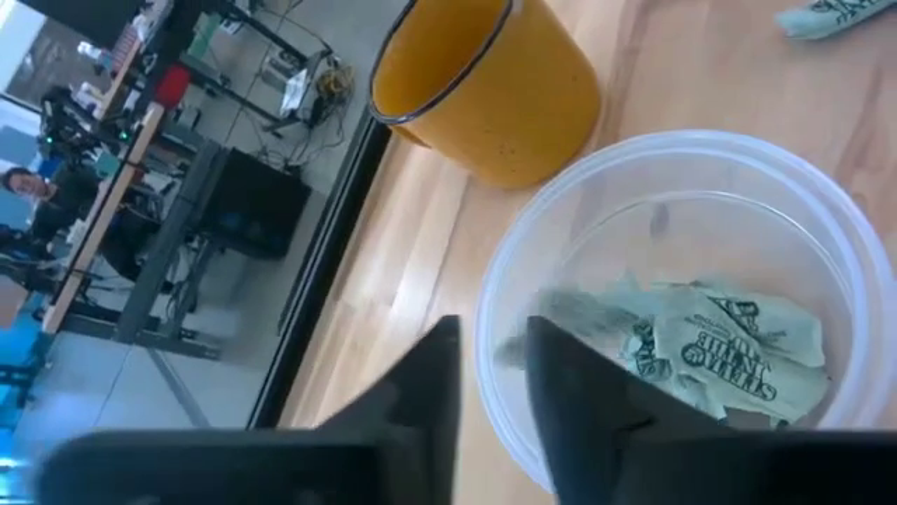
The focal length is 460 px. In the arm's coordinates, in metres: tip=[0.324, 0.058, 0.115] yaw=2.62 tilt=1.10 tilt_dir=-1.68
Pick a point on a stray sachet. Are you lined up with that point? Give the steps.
Stray sachet: at (754, 380)
Spot straight below the gripper: (657, 429)
Offset right in the image ≈ 0.041 m
Offset up in the image ≈ 0.006 m
Image right, in the arm's axes = (cos(yaw), sin(yaw)) = (cos(2.62), sin(2.62)) = (-0.867, 0.498)
Image up, in the arm's axes = (-sin(yaw), cos(yaw)) = (-0.498, -0.867)
Move = offset right * image right + offset up * image up = 0.041 * (-0.867, 0.498) + 0.006 * (-0.498, -0.867) = (-0.039, 0.015) m
New position = tip + move = (0.324, 0.058) + (-0.039, 0.015) = (0.285, 0.073) m
Length of the move = sqrt((-0.039)^2 + 0.015^2) = 0.042 m
Lined up (within 0.02 m)? 0.042 >= 0.02, so no
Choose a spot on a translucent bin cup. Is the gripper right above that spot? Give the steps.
Translucent bin cup: at (687, 205)
Spot straight below the gripper: (657, 429)
Offset right in the image ≈ 0.046 m
Offset up in the image ≈ 0.046 m
Image right, in the arm's axes = (cos(yaw), sin(yaw)) = (cos(2.62), sin(2.62)) = (-0.867, 0.498)
Image up, in the arm's axes = (-sin(yaw), cos(yaw)) = (-0.498, -0.867)
Move = offset right * image right + offset up * image up = 0.046 * (-0.867, 0.498) + 0.046 * (-0.498, -0.867) = (-0.063, -0.017) m
New position = tip + move = (0.324, 0.058) + (-0.063, -0.017) = (0.261, 0.041) m
Length of the move = sqrt((-0.063)^2 + (-0.017)^2) = 0.065 m
Lined up (within 0.02 m)? 0.065 >= 0.02, so no
